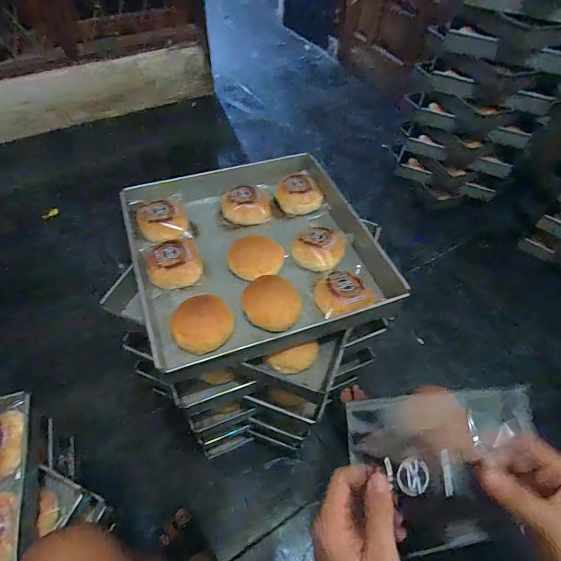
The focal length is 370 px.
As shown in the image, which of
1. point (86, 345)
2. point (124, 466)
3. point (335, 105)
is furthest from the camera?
point (335, 105)

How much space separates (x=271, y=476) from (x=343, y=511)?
67.7 cm

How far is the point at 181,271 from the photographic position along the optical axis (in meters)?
0.647

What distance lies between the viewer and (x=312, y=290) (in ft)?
2.155

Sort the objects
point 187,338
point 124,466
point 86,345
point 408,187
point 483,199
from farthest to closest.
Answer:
point 408,187, point 483,199, point 86,345, point 124,466, point 187,338

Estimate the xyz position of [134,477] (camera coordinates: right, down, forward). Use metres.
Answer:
(-0.363, 0.489, 0.912)

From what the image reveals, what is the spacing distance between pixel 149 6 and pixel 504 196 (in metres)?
1.825

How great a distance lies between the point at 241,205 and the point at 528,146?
1.180 meters

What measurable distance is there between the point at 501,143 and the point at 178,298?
1.342m

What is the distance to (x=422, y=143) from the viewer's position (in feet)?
5.085

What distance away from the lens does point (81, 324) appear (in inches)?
45.28

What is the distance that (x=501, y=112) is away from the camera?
4.284 ft

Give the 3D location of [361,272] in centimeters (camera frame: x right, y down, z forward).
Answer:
(14.9, -1.5, 68.7)

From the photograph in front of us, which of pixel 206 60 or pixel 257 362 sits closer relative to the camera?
pixel 257 362

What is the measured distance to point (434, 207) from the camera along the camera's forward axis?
5.496 feet

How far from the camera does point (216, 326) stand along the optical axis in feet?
1.846

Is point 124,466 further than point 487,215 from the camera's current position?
No

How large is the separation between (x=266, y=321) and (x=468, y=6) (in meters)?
1.337

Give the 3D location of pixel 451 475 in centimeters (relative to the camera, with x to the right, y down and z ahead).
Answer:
(15.4, 17.6, 33.7)

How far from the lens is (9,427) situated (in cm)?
60.6

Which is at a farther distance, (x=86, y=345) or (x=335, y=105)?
(x=335, y=105)

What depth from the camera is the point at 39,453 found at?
646 mm

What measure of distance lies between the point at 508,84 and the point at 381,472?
1380 mm
